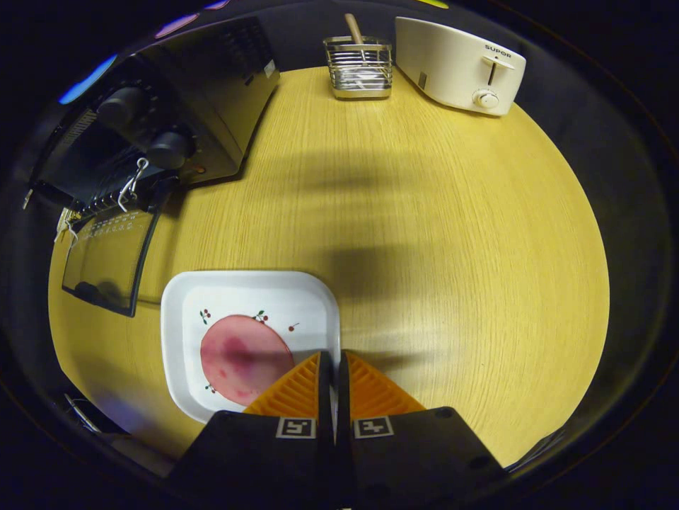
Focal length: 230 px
(1) how far away is point 204,294 from the white plate at 187,297
No need to be exact.
Solution: approximately 2 cm
(2) Range to the round pink slice at 240,358? No need to be exact.
Solution: approximately 14 cm
(3) If I'm looking through this camera, how far away is the white plate at 187,297? No need to be exact.
Solution: approximately 17 cm
(4) What distance separates the wooden tabletop at 442,233 from the camera? No need to be exact.
Solution: approximately 17 cm
(5) Please determine how far apart the wooden tabletop at 442,233 and the round pink slice at 240,358 are. No need to be exact.
Solution: approximately 19 cm
(6) Work out how far point 259,231 is from the camera's viewpoint. No need to be exact.
Solution: approximately 18 cm
